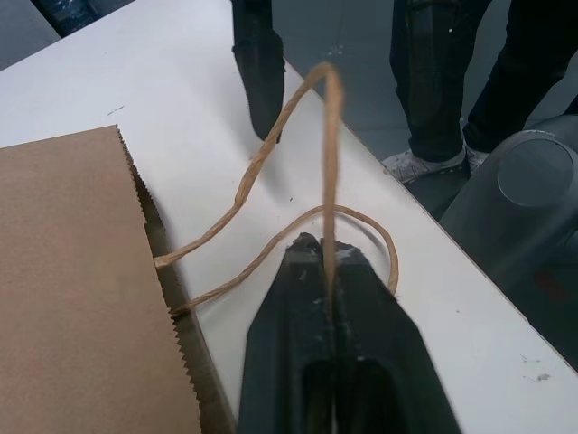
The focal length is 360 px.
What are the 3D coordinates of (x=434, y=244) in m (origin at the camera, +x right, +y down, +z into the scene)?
(0.063, 0.011, 0.153)

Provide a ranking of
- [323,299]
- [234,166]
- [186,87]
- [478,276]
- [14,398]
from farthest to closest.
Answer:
1. [186,87]
2. [234,166]
3. [478,276]
4. [14,398]
5. [323,299]

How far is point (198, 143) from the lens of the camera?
8.98 inches

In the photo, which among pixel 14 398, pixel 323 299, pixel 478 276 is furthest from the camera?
pixel 478 276

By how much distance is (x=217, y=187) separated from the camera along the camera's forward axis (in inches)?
7.95

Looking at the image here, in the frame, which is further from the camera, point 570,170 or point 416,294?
point 570,170

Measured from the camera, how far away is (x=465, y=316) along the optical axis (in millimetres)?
137

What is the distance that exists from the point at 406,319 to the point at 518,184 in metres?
0.286

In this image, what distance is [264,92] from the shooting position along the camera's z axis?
14.8 centimetres

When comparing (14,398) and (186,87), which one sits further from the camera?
(186,87)

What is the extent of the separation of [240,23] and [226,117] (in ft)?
0.299

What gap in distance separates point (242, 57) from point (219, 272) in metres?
0.097

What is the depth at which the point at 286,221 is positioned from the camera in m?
0.178

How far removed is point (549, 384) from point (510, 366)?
1.2 cm

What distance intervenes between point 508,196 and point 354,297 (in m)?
0.289

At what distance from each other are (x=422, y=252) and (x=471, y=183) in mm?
236

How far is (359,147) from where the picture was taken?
193mm

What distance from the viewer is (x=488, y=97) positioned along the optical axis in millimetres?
858

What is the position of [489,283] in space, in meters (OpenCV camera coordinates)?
(0.081, 0.026, 0.142)

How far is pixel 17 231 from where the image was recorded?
0.116m

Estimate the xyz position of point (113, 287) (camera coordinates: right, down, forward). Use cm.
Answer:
(-5.3, 2.1, 10.7)

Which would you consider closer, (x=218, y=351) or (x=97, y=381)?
(x=97, y=381)

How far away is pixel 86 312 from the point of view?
0.334ft
